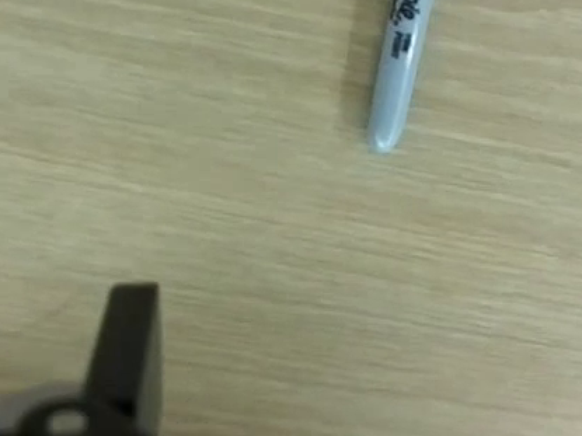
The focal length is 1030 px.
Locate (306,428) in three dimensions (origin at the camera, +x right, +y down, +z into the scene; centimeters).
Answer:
(0.5, 7.3, 35.6)

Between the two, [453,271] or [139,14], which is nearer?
[139,14]

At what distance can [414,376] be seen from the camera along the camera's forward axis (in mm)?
349

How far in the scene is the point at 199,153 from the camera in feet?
1.024

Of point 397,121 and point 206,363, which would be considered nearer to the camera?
point 397,121

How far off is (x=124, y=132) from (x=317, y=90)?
0.059 m

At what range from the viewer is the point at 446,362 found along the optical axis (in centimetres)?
34.8

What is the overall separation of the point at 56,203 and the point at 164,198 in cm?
3.4

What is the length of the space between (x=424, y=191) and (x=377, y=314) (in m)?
0.045

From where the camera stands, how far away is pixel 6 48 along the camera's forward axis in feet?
0.968

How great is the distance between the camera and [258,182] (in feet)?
1.041

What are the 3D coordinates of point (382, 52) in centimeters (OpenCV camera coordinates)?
(2.6, -4.8, 29.6)

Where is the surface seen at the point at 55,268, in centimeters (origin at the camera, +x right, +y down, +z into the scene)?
(-7.5, 1.6, 32.5)

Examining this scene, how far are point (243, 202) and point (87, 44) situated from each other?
68mm

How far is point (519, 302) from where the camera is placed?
0.340 meters

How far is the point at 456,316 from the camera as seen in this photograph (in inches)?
13.43

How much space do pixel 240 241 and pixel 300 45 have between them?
0.216ft

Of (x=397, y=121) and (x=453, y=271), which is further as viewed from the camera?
(x=453, y=271)

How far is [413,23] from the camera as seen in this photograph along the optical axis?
29.2 centimetres

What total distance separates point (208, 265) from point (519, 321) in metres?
0.104

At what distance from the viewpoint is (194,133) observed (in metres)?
0.309
